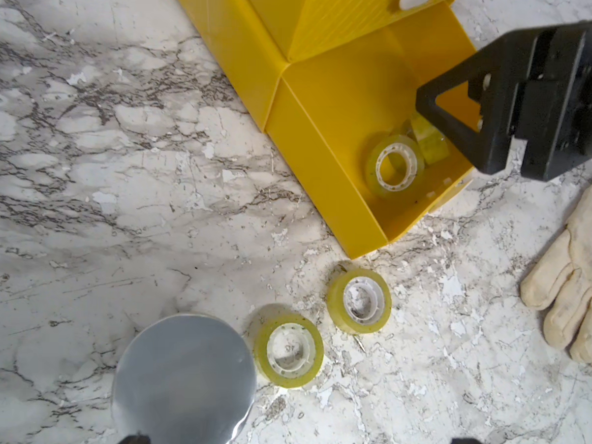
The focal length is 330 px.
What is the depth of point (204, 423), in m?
0.143
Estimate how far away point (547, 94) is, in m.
0.159
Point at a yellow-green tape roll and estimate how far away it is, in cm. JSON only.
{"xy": [358, 295], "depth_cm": 27.5}
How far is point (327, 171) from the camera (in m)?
0.234
